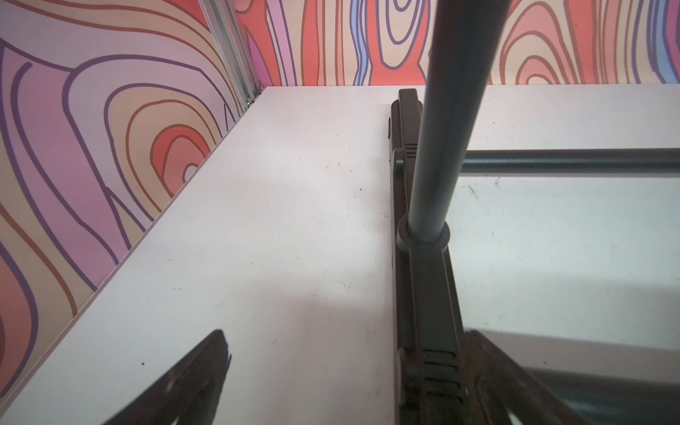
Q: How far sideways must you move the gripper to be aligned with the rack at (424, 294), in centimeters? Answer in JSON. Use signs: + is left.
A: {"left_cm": -4.6}
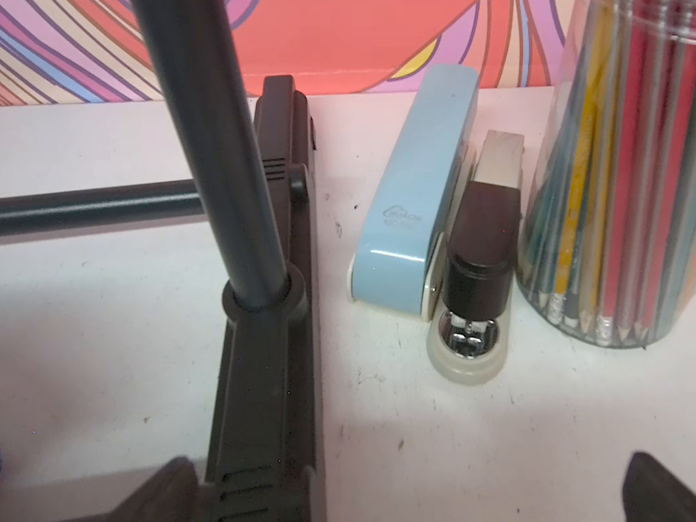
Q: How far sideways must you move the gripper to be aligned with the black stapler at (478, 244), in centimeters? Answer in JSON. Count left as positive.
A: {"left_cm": -2.5}
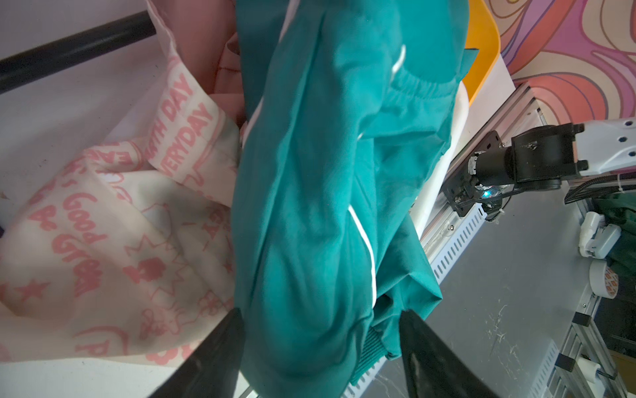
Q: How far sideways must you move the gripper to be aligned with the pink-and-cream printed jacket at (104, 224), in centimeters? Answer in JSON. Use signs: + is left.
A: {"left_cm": 10.5}
